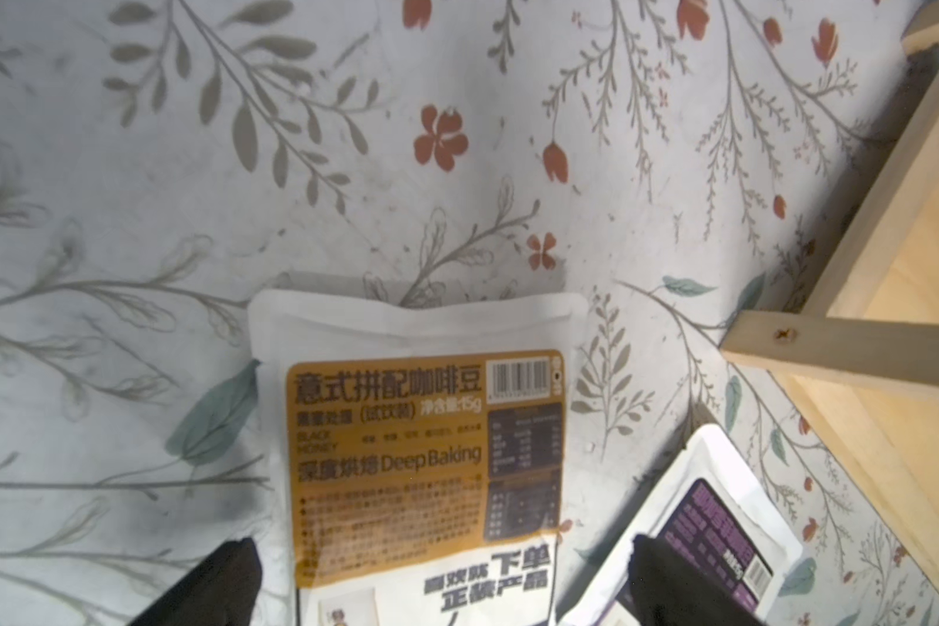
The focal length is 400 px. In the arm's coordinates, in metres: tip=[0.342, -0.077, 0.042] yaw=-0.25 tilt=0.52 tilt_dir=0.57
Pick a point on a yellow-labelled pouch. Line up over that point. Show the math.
Yellow-labelled pouch: at (425, 448)
Going straight down, the gripper lands at: (419, 526)
Gap right in the image ~ 0.002 m
Gap up in the image ~ 0.021 m
Image right, in the arm's axes = (cos(yaw), sin(yaw)) = (cos(-0.25), sin(-0.25)) = (0.969, -0.247)
Image up, in the arm's axes = (-sin(yaw), cos(yaw)) = (0.247, 0.969)
Move = gap right * image right + gap up * image up = 0.002 * (0.969, -0.247) + 0.021 * (0.247, 0.969) = (0.007, 0.020) m
New position = tip + move = (0.342, -0.077) + (0.007, 0.020) = (0.349, -0.057) m
Length of the move = sqrt(0.007**2 + 0.020**2) = 0.021 m
Lined up before moving (within 0.02 m)? 0.021 >= 0.02, so no
